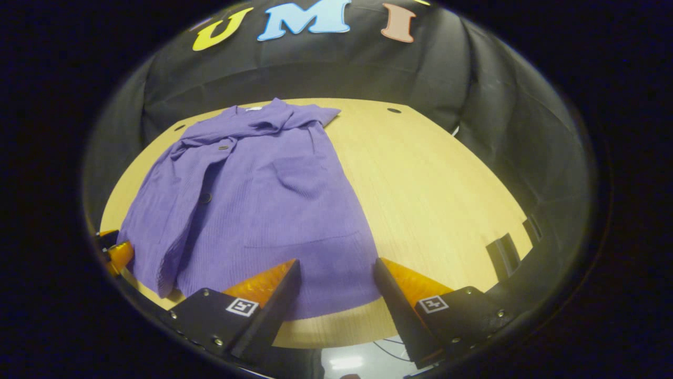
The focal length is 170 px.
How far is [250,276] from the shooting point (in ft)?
0.41

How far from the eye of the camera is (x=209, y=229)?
0.488ft

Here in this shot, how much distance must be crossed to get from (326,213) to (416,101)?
2.439ft

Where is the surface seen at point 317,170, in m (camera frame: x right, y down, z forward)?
(-0.027, -0.036, 0.228)

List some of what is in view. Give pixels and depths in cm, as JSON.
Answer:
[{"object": "table", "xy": [437, 200], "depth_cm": 21.9}]

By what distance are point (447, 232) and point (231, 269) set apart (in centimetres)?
25.3

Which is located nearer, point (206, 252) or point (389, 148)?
point (206, 252)

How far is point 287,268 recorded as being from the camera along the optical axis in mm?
121

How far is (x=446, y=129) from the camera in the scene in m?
0.63

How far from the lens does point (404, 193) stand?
0.738 feet

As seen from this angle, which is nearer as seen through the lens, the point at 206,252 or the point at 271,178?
the point at 206,252

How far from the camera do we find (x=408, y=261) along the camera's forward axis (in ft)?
0.51

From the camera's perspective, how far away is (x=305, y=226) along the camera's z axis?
0.17 meters

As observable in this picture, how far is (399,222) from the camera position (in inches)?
7.49

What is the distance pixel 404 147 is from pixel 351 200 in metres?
0.21

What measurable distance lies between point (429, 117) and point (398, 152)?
537mm

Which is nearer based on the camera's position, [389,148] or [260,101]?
[389,148]

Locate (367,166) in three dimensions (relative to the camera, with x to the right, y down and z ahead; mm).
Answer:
(48, -50, 262)
